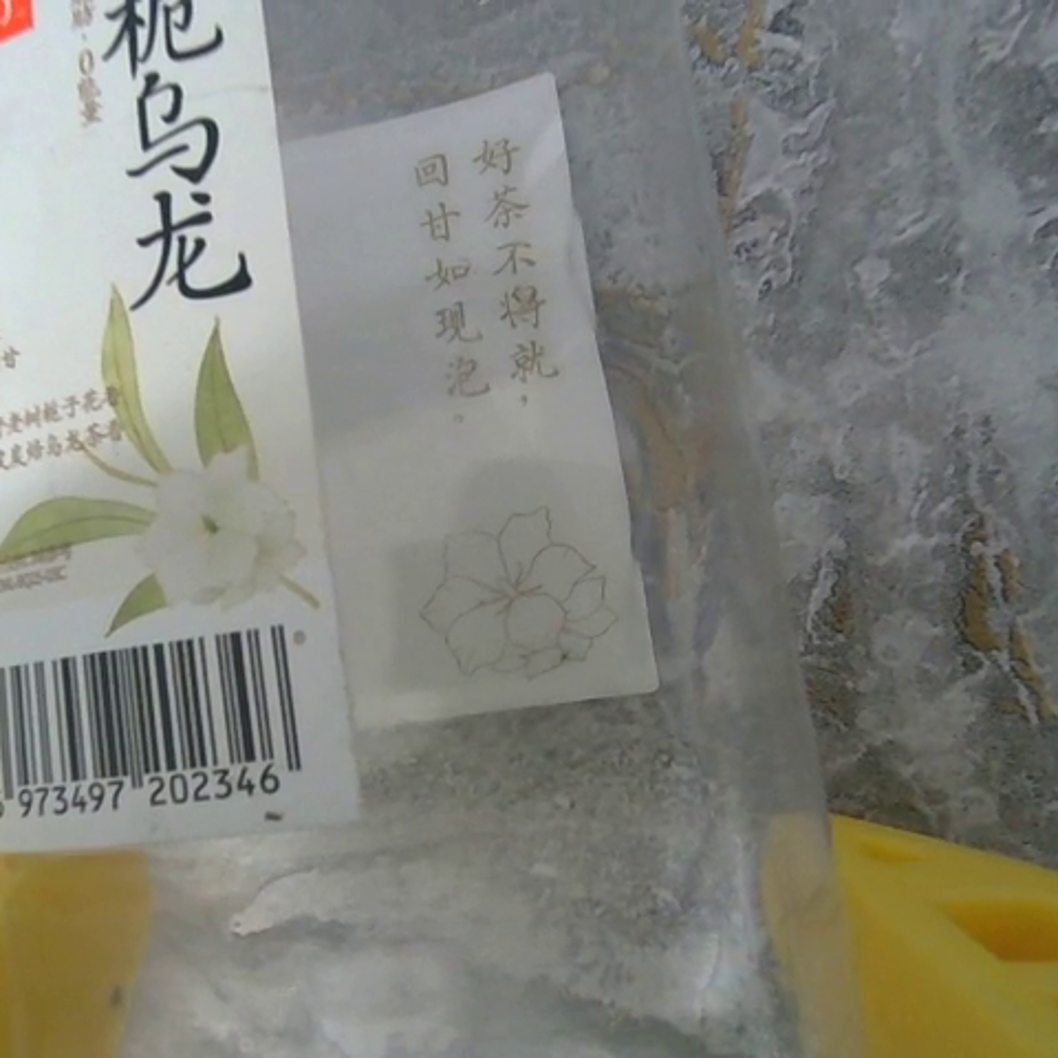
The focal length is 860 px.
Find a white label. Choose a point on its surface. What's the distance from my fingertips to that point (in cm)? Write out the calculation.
Where the fingertips would meet: at (457, 855), depth ≈ 9.3 cm
White label: at (486, 571), depth ≈ 11.4 cm
Ahead = object depth − fingertip depth = 11.4 − 9.3 = 2.1 cm
Right of the fingertips ≈ 0.4 cm
Down from the fingertips ≈ -3.0 cm
Total distance = √(ahead² + right² + down²) = √(2.1² + 0.4² + (-3.0)²) = 3.7 cm
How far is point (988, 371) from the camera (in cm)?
9.0
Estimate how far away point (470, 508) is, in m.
0.116
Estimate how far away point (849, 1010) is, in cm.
7.5
